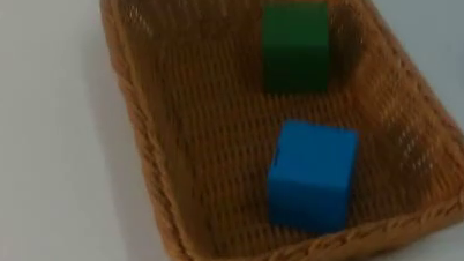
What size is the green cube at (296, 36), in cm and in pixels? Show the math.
Actual span ≈ 6.7 cm
Opposite edges: (296, 2), (296, 91)
Span in pixels = 91 − 2 = 89 px
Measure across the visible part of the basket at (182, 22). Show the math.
Actual span ≈ 19.5 cm
Opposite edges: (138, 146), (415, 68)
Span in pixels = √((415 − 138)² + (146 − 68)²) = 288 px
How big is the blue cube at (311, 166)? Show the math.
Actual span ≈ 6.8 cm
Opposite edges: (302, 229), (318, 125)
Span in pixels = √((318 − 302)² + (229 − 125)²) = 105 px
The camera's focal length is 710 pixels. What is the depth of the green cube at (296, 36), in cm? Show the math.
Depth = focal length × actual span ÷ span in pixels = 710 × 6.7 ÷ 89 = 53.4 cm
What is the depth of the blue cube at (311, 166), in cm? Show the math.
Depth = focal length × actual span ÷ span in pixels = 710 × 6.8 ÷ 105 = 46.0 cm
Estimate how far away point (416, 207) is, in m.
0.47
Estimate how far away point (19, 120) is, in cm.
54.1
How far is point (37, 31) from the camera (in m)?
0.61
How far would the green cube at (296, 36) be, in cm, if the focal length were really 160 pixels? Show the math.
Depth = focal length × actual span ÷ span in pixels = 160 × 6.7 ÷ 89 = 12.0 cm
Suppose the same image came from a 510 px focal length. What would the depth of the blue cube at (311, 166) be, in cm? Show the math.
Depth = focal length × actual span ÷ span in pixels = 510 × 6.8 ÷ 105 = 33.0 cm
